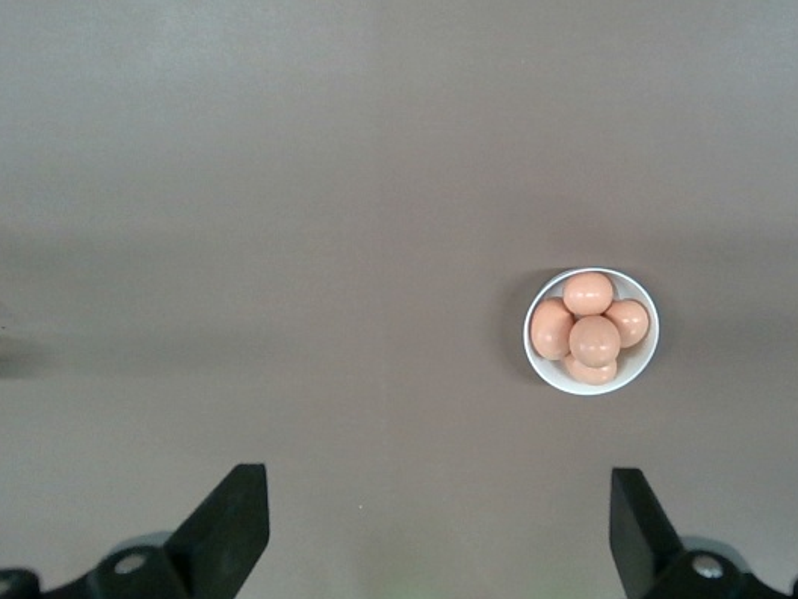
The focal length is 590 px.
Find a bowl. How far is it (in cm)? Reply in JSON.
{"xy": [632, 362], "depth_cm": 52.6}
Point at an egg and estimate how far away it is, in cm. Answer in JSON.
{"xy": [588, 291], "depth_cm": 49.8}
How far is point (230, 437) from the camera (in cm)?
58.7
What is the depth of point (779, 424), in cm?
58.2
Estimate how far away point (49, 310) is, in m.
0.554
